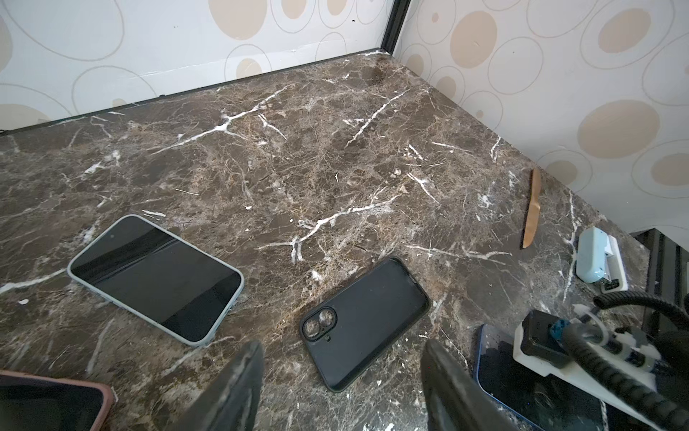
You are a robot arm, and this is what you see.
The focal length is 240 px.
- For the pink-edged phone at (75, 400) to be deleted by the crop, which half of the frame should be trimmed off, left or right?
= left
- For 'the gripper does not have the pink-edged phone at (75, 400) on its ___ side' to be accurate in the camera view, which word goes in the blank, left or right?
= right
